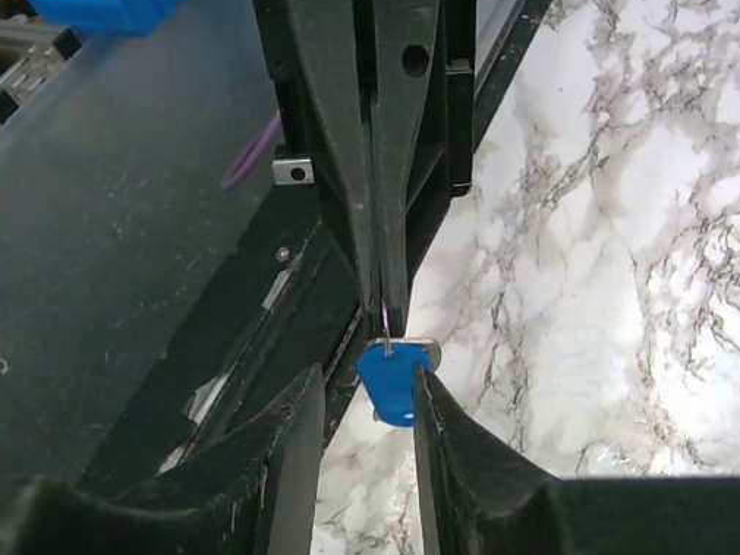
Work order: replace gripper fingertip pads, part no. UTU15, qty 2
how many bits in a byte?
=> 8 bits
I'm trying to figure out if the spot at pixel x=387, y=352 or the spot at pixel x=695, y=116 is closer to the camera. Which?
=> From the camera's viewpoint, the closer of the spot at pixel x=387, y=352 and the spot at pixel x=695, y=116 is the spot at pixel x=387, y=352.
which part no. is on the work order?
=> UTU15
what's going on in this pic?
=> A small blue-headed piece that looks like a key sits between two black grippers, over a white marble-patterned surface and a dark panel.
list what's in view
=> Two black grippers, a small blue-headed item with metal parts, a marbled surface, a dark panel, a purple loop and a blue object in the corner.
